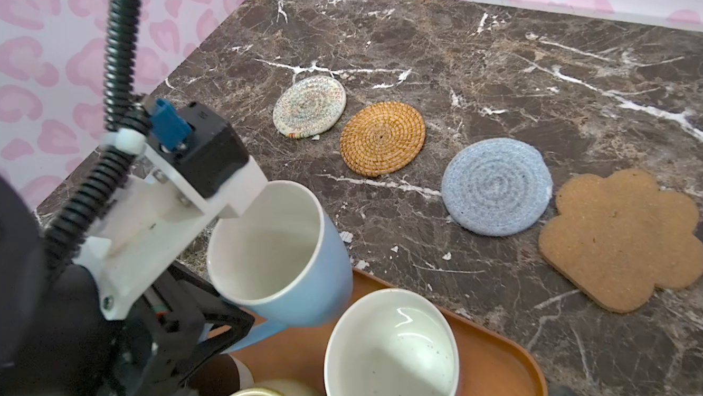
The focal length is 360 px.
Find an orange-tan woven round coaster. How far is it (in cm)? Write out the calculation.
Pixel: (385, 132)
Opposite edges: (342, 154), (424, 121)
Apparent size = √((424 − 342)² + (154 − 121)²) = 88 px
Real size ≈ 10.5 cm
Distance = focal length × real size ÷ apparent size = 360 × 10.5 ÷ 88 = 43.0 cm
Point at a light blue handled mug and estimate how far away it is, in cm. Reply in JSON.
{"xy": [304, 284], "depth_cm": 21.7}
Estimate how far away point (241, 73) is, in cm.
58.3
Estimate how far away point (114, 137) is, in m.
0.135
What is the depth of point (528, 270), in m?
0.315
